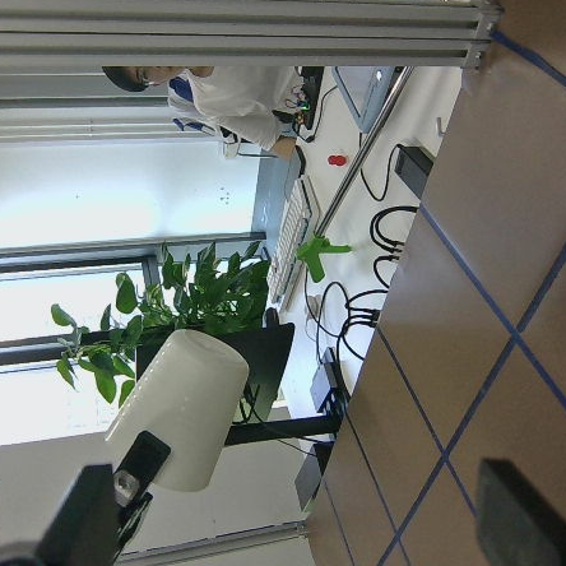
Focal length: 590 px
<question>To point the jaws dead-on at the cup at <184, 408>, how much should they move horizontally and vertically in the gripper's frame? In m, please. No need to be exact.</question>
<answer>The sideways and vertical offset from the gripper's axis to the cup at <184, 408> is 0.05 meters left and 0.05 meters down.</answer>
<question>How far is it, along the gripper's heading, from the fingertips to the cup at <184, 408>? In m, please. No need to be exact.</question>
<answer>Depth-wise, along the approach, the cup at <184, 408> lies in front of the fingers by 0.19 meters.</answer>
